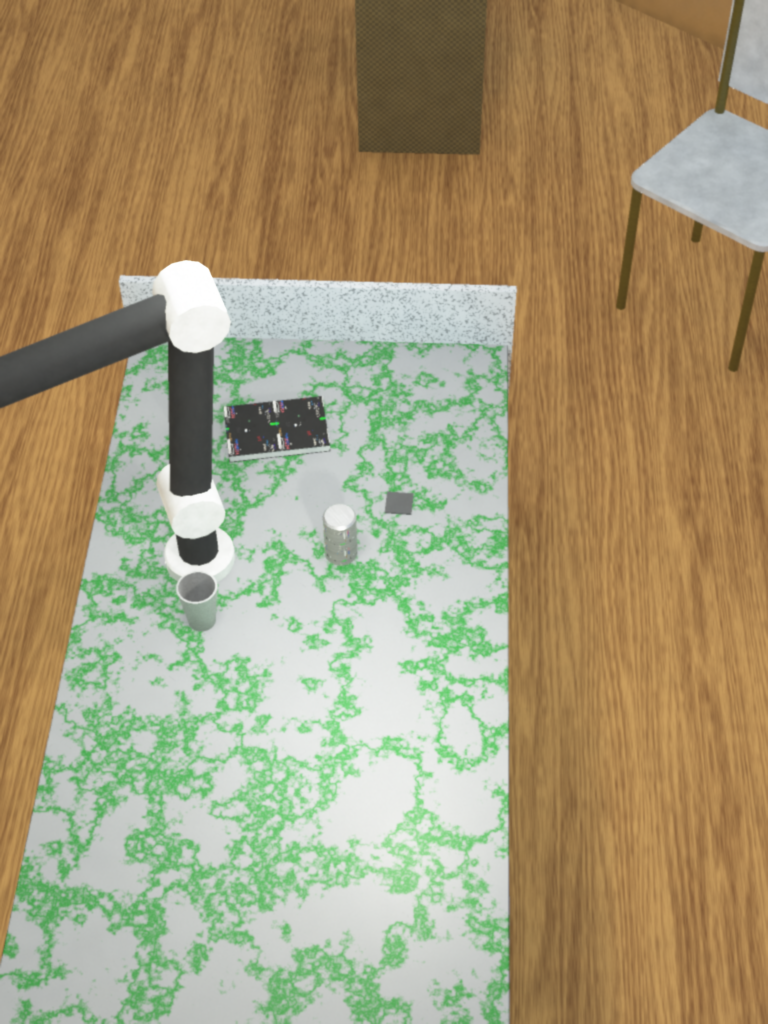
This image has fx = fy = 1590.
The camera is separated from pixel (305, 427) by 3.41 m.
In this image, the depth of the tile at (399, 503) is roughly 3.29 m.
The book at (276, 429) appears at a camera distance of 3.41 m.
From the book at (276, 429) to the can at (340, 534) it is 0.40 m.
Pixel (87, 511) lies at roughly 4.08 m from the camera.
